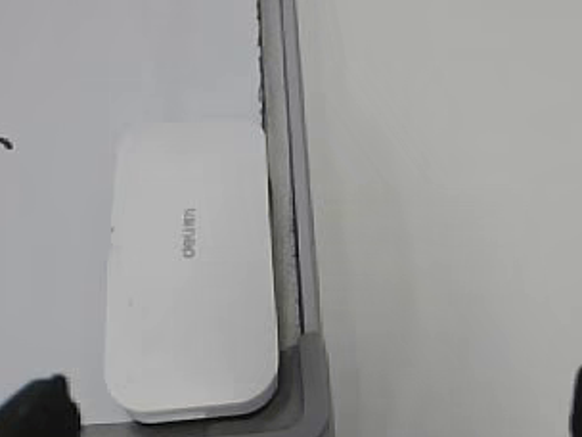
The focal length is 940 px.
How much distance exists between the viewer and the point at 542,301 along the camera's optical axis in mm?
373

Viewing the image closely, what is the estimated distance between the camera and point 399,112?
43.8cm

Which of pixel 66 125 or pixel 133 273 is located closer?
pixel 133 273

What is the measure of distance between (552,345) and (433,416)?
5.6 centimetres

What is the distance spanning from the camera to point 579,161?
0.415 metres

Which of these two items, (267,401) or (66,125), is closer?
(267,401)

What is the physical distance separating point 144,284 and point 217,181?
0.057 meters

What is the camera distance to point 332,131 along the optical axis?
1.418 feet

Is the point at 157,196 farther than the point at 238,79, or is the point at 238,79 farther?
the point at 238,79

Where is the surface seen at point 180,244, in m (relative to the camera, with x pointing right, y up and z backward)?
(-0.042, -0.010, -0.363)

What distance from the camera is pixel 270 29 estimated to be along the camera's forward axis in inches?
18.13

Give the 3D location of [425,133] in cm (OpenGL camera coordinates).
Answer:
(6.2, 3.9, -42.9)

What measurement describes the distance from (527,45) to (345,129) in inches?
4.14

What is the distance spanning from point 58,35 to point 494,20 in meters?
0.216

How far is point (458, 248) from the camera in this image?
390 mm

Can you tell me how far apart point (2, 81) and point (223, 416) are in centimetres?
20.9

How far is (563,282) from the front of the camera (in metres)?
0.377

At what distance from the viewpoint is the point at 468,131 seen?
0.429m

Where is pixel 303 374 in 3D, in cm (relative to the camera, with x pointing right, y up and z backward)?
(0.5, -5.7, -34.1)

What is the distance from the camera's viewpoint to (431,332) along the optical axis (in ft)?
1.203

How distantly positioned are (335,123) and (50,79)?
13.5 cm
